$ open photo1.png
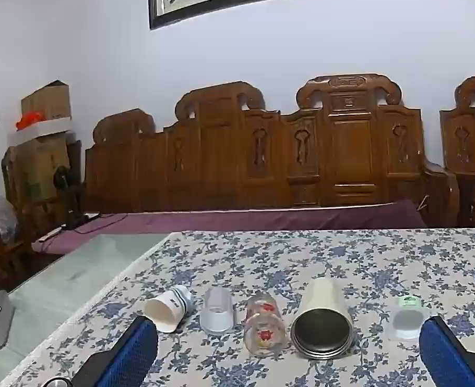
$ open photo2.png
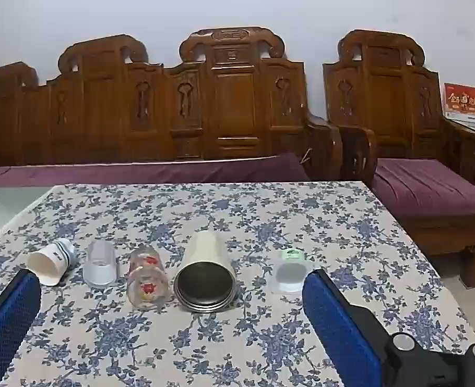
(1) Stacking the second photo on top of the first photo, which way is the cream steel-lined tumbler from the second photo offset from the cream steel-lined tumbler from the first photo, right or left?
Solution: left
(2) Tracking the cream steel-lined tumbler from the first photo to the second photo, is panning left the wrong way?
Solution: no
